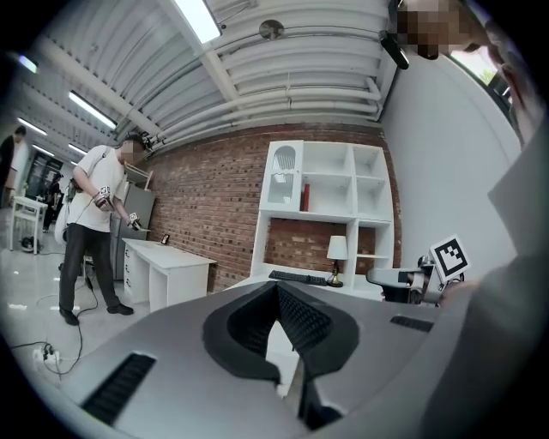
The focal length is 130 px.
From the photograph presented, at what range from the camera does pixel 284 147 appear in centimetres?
102.9

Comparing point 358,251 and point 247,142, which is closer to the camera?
point 358,251

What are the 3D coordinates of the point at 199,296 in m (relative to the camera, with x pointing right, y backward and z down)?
(-0.738, -1.051, 0.757)

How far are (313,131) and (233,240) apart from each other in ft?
5.16

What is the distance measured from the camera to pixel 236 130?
5.423ft

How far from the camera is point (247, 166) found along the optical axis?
1.46 m

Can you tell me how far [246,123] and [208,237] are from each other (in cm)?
158.7

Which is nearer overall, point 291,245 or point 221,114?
point 291,245

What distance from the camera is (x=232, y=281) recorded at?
122.9 centimetres

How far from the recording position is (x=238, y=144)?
157.4 cm

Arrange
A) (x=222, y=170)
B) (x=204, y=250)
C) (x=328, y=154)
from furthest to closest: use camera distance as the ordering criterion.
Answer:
(x=222, y=170), (x=204, y=250), (x=328, y=154)

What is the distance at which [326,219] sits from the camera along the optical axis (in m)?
0.99

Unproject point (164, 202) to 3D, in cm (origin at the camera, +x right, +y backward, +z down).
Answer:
(-178.3, -170.8, -26.1)

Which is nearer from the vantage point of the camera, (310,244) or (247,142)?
(310,244)

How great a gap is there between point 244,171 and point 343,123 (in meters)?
1.38

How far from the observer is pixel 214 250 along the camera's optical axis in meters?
1.34

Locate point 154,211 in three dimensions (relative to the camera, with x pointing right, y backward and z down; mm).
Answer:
(-2044, -1737, -130)

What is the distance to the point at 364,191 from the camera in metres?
1.02

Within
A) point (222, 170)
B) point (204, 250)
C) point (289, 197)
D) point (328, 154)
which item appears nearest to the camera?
point (289, 197)

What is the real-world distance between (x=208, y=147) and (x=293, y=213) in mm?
1735

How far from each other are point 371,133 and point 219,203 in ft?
6.75

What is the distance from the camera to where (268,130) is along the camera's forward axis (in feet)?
4.97

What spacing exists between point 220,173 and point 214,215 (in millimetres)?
548
